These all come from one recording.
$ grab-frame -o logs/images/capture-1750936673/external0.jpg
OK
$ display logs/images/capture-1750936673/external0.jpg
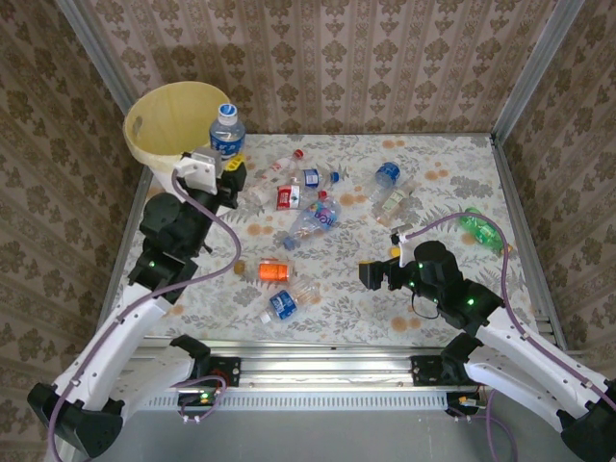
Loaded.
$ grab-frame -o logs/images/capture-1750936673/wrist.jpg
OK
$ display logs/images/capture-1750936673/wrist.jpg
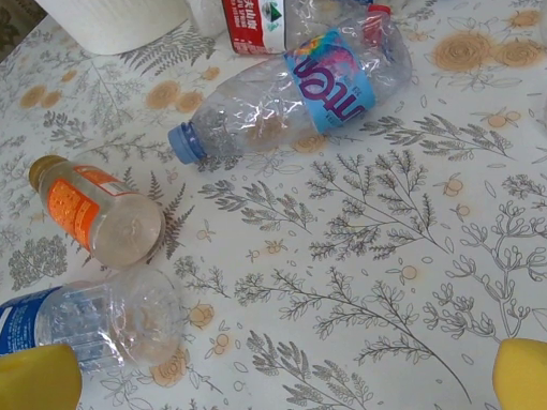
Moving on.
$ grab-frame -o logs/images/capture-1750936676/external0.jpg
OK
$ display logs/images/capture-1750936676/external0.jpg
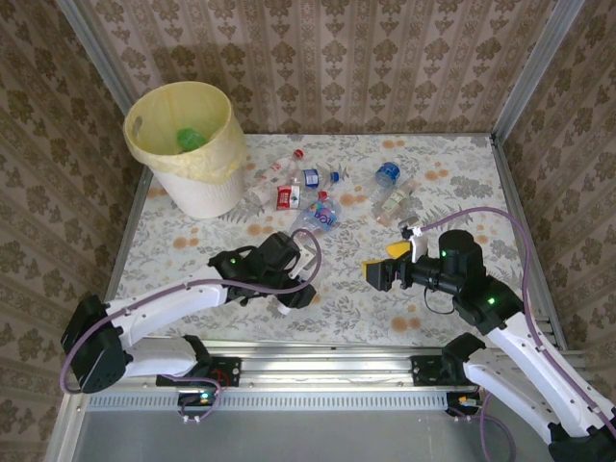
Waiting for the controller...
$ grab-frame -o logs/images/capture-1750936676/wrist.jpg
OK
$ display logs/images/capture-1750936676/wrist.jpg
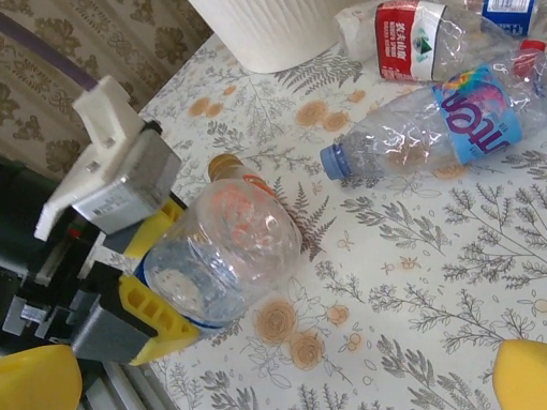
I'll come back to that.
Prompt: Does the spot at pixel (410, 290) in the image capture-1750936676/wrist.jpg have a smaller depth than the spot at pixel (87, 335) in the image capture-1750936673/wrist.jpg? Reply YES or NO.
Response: NO

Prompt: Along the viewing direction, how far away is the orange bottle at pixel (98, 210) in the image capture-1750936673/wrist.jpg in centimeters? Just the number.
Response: 29.4

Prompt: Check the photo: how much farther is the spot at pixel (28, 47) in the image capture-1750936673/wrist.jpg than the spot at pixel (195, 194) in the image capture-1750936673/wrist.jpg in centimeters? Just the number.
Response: 26.4

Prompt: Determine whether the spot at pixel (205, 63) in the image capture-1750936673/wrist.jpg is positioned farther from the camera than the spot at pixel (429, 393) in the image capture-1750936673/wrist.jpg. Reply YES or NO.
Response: YES

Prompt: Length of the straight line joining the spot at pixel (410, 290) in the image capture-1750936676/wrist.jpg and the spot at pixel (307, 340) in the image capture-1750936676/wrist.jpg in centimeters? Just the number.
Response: 9.2

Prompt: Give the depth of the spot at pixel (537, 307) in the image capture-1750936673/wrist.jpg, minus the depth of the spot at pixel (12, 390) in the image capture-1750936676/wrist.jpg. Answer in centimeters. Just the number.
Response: 15.3

